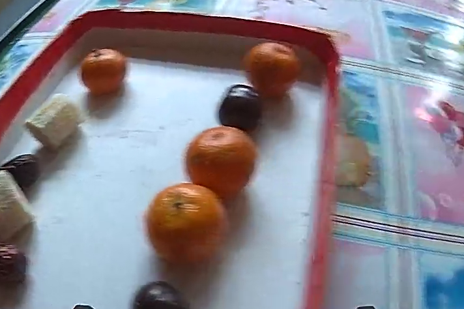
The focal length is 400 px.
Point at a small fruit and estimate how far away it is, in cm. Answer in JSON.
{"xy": [184, 214], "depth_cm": 17.2}
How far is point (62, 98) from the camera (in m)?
0.228
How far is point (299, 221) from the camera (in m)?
0.208
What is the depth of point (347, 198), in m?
0.220
